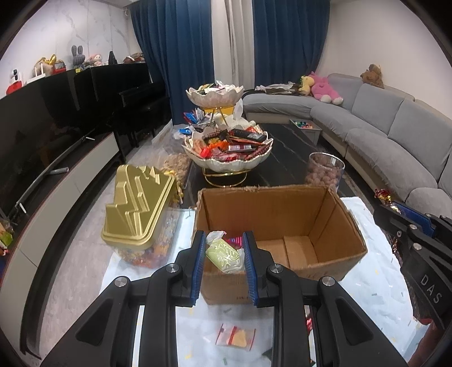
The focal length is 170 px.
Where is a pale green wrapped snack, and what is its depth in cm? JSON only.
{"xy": [224, 254], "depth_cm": 11.4}
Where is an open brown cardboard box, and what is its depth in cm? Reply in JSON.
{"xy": [279, 225], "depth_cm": 33.6}
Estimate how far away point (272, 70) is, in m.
2.056
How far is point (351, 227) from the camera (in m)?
0.209
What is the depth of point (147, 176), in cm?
33.7
